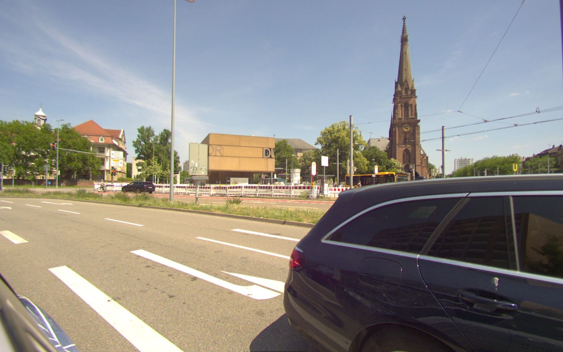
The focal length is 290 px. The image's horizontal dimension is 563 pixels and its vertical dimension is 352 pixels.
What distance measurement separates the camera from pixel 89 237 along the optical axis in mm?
7649

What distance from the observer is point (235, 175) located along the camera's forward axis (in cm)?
4255

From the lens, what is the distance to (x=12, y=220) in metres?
11.4

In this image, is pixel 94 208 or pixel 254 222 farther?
pixel 94 208

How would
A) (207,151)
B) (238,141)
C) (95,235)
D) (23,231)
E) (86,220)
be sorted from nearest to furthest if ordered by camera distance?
(95,235) < (23,231) < (86,220) < (207,151) < (238,141)

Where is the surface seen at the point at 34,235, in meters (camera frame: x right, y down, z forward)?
(-6.75, 1.63, 8.13)

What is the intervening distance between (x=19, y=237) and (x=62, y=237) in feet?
3.96

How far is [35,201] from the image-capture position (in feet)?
74.1

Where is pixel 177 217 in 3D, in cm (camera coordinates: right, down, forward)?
(-397, 164, 1162)

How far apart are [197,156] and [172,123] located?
3.00m

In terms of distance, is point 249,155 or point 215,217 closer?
point 215,217

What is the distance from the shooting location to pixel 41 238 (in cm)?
772

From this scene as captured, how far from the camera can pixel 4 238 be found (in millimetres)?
7667

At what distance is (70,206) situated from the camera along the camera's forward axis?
59.6ft

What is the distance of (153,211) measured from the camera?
45.8 feet

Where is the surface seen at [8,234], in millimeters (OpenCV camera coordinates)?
(-7603, 1633, 8281)

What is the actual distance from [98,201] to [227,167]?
18863mm

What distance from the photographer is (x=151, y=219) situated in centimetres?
1117

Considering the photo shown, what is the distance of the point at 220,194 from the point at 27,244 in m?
24.5

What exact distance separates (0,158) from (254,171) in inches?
2760

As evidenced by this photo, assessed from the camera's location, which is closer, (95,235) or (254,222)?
(95,235)

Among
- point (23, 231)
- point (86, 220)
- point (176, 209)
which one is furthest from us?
point (176, 209)

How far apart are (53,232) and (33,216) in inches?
235
